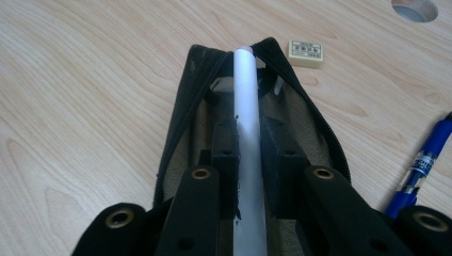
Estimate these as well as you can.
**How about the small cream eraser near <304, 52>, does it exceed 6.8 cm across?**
no

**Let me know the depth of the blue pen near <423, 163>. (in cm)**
17.5 cm

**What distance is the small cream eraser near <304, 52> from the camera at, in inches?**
8.5 in

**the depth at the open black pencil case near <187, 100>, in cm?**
12.5 cm

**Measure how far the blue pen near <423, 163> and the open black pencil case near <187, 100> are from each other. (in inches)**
7.2 in

